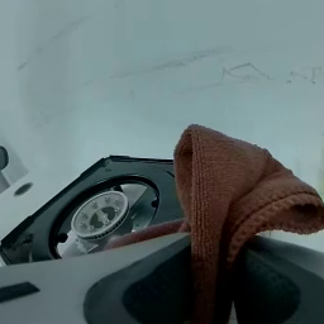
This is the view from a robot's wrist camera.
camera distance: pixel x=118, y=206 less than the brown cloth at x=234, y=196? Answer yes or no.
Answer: No
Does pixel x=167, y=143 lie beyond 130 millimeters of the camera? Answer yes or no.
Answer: Yes
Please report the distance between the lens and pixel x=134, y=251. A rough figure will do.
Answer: It's about 9 centimeters away.
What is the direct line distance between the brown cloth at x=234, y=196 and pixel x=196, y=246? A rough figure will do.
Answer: My estimate is 3 centimeters.
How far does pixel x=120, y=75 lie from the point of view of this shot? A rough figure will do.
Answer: Depth: 29 centimeters.
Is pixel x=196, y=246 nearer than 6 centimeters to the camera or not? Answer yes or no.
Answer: No
